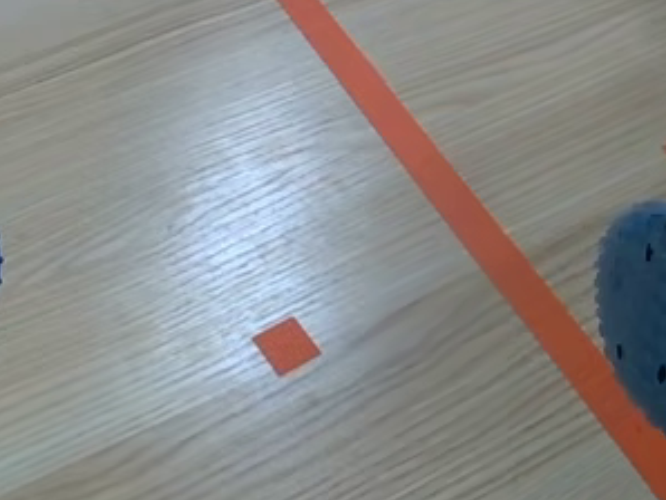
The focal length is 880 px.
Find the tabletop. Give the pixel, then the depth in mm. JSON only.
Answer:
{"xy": [68, 34], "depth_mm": 418}

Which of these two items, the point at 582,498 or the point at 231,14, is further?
the point at 231,14

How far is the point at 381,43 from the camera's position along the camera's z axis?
43.6cm

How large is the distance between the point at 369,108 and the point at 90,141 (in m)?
0.131

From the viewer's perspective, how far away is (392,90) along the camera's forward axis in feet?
1.384

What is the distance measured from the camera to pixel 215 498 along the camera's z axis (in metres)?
0.318

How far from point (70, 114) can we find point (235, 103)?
7.7cm

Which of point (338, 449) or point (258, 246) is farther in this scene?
point (258, 246)

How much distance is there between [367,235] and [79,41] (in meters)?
0.172

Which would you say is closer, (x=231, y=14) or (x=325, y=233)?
(x=325, y=233)

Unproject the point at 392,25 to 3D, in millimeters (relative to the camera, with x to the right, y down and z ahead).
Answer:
(29, -113, 442)

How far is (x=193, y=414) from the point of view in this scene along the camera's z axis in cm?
33.2

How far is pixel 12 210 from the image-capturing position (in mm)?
366

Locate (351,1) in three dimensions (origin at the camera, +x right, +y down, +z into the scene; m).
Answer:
(0.009, -0.128, 0.448)

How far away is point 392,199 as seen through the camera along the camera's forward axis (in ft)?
1.280

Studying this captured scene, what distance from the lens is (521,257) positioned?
1.256 feet

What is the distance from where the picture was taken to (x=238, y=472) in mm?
324

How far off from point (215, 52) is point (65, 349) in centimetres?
16.7
